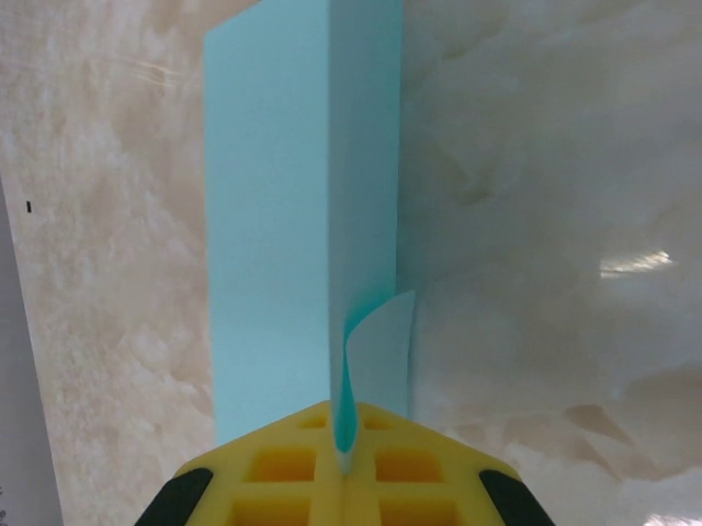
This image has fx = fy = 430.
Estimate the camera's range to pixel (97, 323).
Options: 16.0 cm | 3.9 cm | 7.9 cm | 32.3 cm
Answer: 32.3 cm
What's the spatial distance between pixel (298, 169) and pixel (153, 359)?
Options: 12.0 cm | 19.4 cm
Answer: 19.4 cm
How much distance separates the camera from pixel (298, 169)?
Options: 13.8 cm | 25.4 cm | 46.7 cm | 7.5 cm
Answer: 13.8 cm
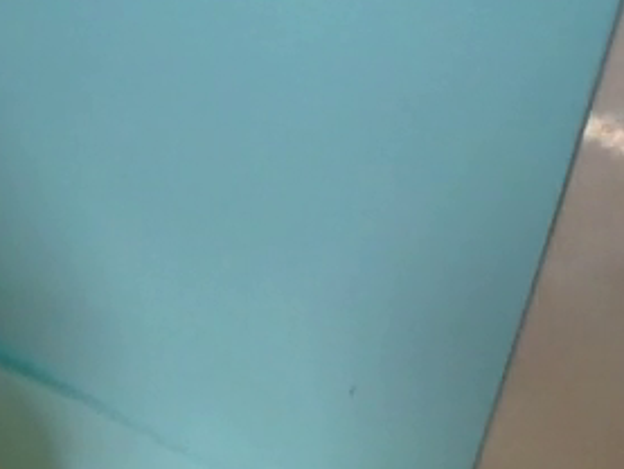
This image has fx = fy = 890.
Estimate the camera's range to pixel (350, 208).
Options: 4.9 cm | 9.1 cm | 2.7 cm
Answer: 9.1 cm
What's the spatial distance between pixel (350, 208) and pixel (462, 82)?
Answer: 1.7 cm
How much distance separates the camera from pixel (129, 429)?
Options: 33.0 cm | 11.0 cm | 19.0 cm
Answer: 11.0 cm
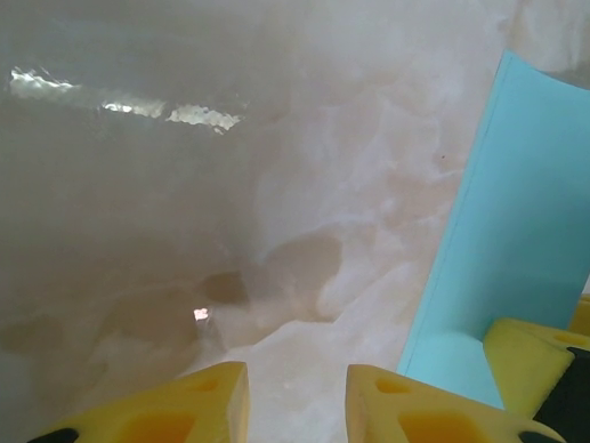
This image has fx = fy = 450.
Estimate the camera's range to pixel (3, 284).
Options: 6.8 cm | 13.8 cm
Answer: 6.8 cm
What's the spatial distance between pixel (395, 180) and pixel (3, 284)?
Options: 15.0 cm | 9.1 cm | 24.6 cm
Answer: 9.1 cm
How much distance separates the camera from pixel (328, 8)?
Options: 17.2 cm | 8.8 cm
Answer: 8.8 cm
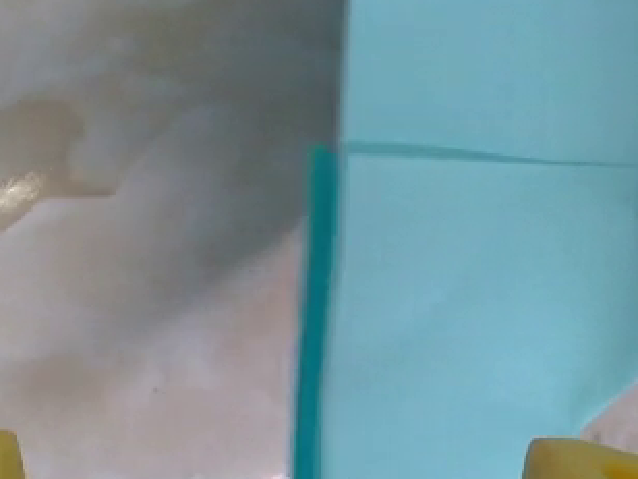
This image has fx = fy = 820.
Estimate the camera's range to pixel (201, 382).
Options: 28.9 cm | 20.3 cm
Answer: 20.3 cm
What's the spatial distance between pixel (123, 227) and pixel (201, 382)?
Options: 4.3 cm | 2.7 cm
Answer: 4.3 cm
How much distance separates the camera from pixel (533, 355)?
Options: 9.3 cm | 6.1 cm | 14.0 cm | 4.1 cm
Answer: 14.0 cm
